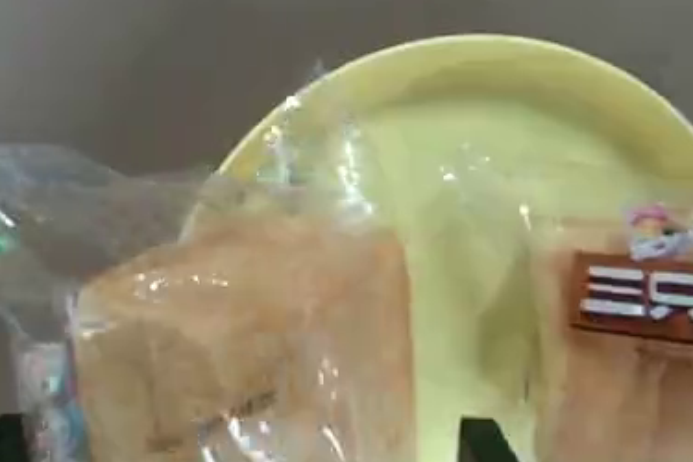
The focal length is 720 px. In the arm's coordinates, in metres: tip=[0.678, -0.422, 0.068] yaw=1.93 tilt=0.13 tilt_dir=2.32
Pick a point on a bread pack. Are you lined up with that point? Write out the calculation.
Bread pack: pixel (243, 352)
Going straight down, the gripper lands at: (251, 427)
Error right in the picture ~ -0.002 m
Error up in the picture ~ 0.021 m
Picture right, in the arm's axes = (cos(yaw), sin(yaw)) = (cos(1.93), sin(1.93)) = (-0.352, 0.936)
Picture up, in the arm's axes = (-sin(yaw), cos(yaw)) = (-0.936, -0.352)
Move = error right * picture right + error up * picture up = -0.002 * (-0.352, 0.936) + 0.021 * (-0.936, -0.352) = (-0.019, -0.009) m
Goal = tip + move = (0.678, -0.422) + (-0.019, -0.009) = (0.659, -0.431) m
Distance to move = sqrt((-0.019)**2 + (-0.009)**2) = 0.021 m
Lined up (within 0.02 m)? 0.021 >= 0.02, so no
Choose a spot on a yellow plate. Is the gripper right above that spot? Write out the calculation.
Yellow plate: pixel (440, 100)
Going straight down, the gripper lands at: (251, 427)
Error right in the picture ~ 0.061 m
Error up in the picture ~ 0.074 m
Picture right, in the arm's axes = (cos(yaw), sin(yaw)) = (cos(1.93), sin(1.93)) = (-0.352, 0.936)
Picture up, in the arm's axes = (-sin(yaw), cos(yaw)) = (-0.936, -0.352)
Move = error right * picture right + error up * picture up = 0.061 * (-0.352, 0.936) + 0.074 * (-0.936, -0.352) = (-0.091, 0.031) m
Goal = tip + move = (0.678, -0.422) + (-0.091, 0.031) = (0.587, -0.391) m
Distance to move = sqrt((-0.091)**2 + 0.031**2) = 0.096 m
Lined up (within 0.02 m)? 0.096 >= 0.02, so no
